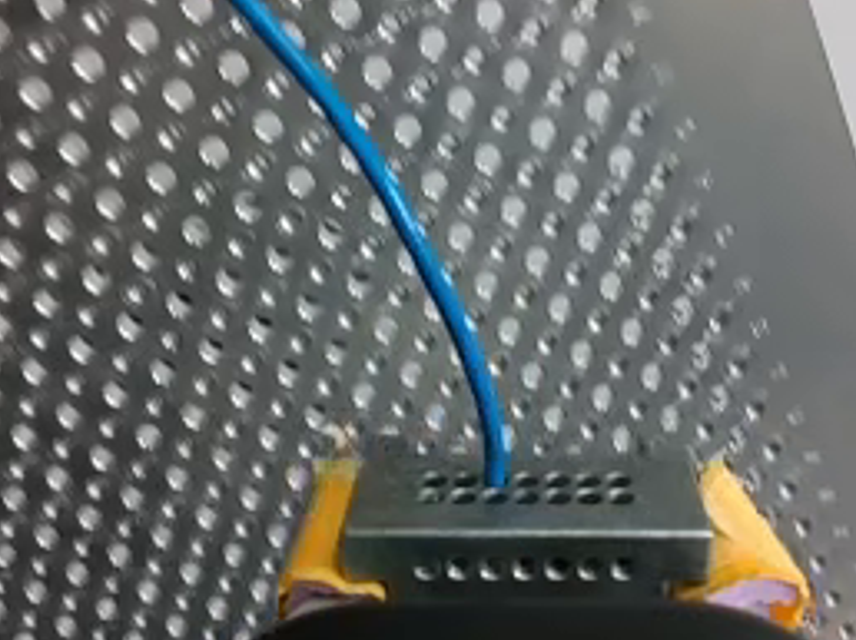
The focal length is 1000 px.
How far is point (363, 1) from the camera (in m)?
0.31
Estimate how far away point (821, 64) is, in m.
0.32
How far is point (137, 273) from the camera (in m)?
0.35
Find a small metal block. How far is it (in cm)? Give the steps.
Location: (595, 522)
Endpoints: (350, 520), (705, 520)
Size in the image = 705 - 350 = 355 px
True size ≈ 3.9 cm
Depth = focal length × true size / size in the image = 1000 × 3.9 / 355 = 11.0 cm
